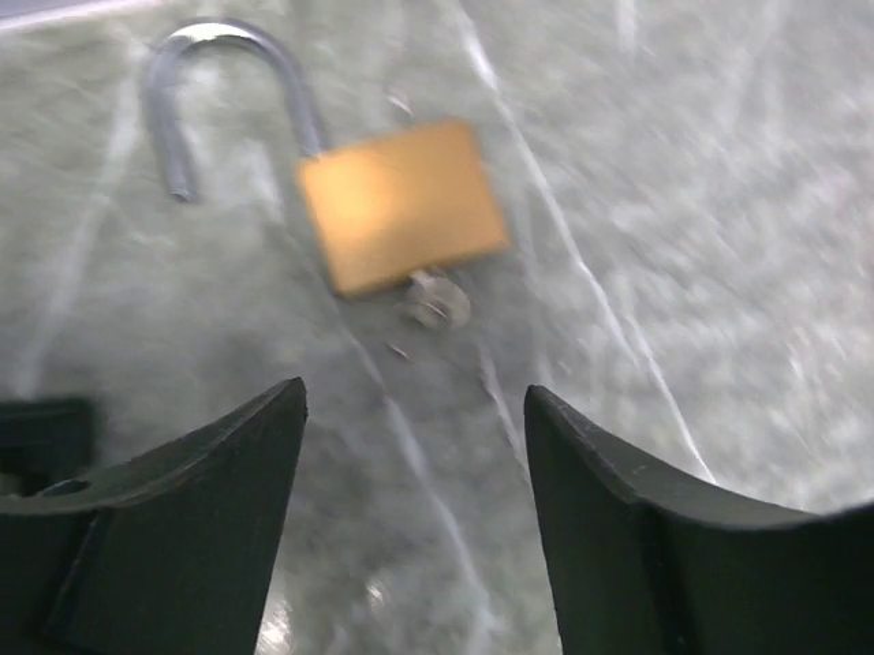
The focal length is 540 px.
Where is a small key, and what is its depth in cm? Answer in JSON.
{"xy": [437, 298], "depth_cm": 21.1}
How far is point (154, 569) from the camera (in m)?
0.072
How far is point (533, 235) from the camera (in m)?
0.219
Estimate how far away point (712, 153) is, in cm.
23.7
